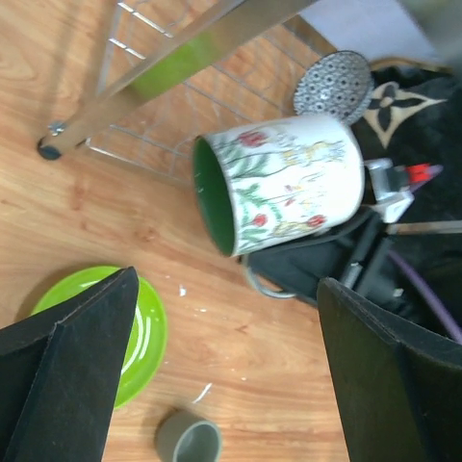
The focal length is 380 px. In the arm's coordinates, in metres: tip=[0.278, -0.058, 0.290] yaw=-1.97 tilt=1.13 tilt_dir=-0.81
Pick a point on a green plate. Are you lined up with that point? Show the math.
Green plate: pixel (145, 351)
Going straight down, the gripper lands at: (42, 271)
Offset right in the image: about 0.113 m
Offset up in the image: about -0.088 m
Image right, in the arm's axes = (cos(yaw), sin(yaw)) = (cos(-1.97), sin(-1.97)) = (-0.389, -0.921)
Image up, in the arm's axes = (-sin(yaw), cos(yaw)) = (0.921, -0.389)
Move = offset right * image right + offset up * image up = 0.113 * (-0.389, -0.921) + (-0.088) * (0.921, -0.389) = (-0.125, -0.070) m
New position = tip + move = (0.278, -0.058) + (-0.125, -0.070) = (0.153, -0.128) m
Length of the move = sqrt((-0.125)^2 + (-0.070)^2) = 0.143 m
Lined up (within 0.02 m)? 0.143 >= 0.02, so no
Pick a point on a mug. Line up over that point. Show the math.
Mug: pixel (275, 182)
Going straight down, the gripper lands at: (42, 271)
Offset right in the image: about 0.099 m
Offset up in the image: about 0.069 m
Image right, in the arm's axes = (cos(yaw), sin(yaw)) = (cos(-1.97), sin(-1.97)) = (-0.389, -0.921)
Image up, in the arm's axes = (-sin(yaw), cos(yaw)) = (0.921, -0.389)
Move = offset right * image right + offset up * image up = 0.099 * (-0.389, -0.921) + 0.069 * (0.921, -0.389) = (0.025, -0.118) m
New position = tip + move = (0.278, -0.058) + (0.025, -0.118) = (0.303, -0.176) m
Length of the move = sqrt(0.025^2 + (-0.118)^2) = 0.121 m
Lined up to begin with (within 0.02 m)? 0.121 >= 0.02, so no
